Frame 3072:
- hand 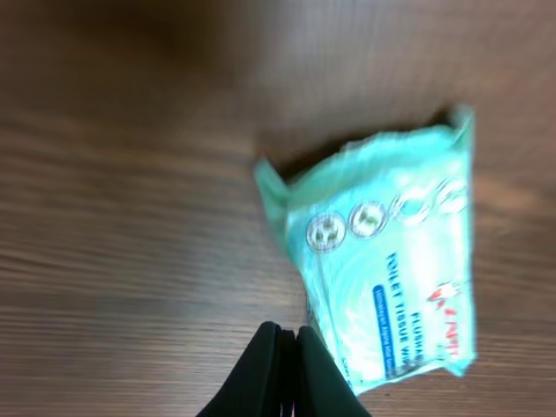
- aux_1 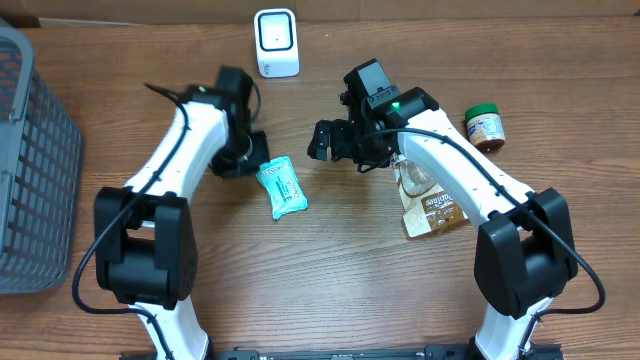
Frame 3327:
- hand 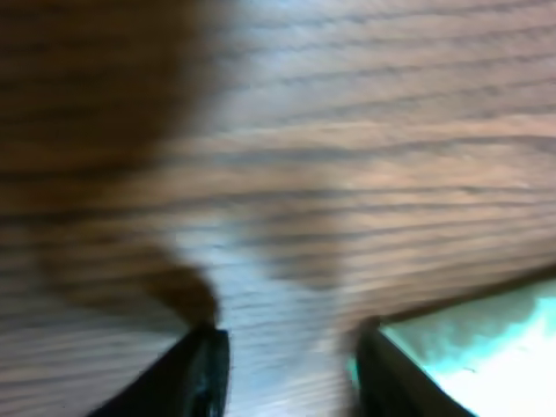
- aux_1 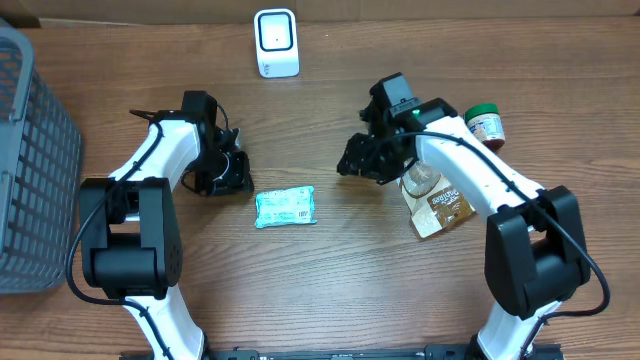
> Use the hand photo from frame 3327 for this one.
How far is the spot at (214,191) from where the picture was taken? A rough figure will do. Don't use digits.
Eighty-two millimetres
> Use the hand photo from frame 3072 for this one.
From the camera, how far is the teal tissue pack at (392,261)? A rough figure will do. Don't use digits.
One hundred thirty-eight millimetres
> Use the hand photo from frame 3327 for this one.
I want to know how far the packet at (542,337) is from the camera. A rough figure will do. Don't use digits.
One hundred twenty millimetres
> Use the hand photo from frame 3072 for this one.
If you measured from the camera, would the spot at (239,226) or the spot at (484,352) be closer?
The spot at (239,226)
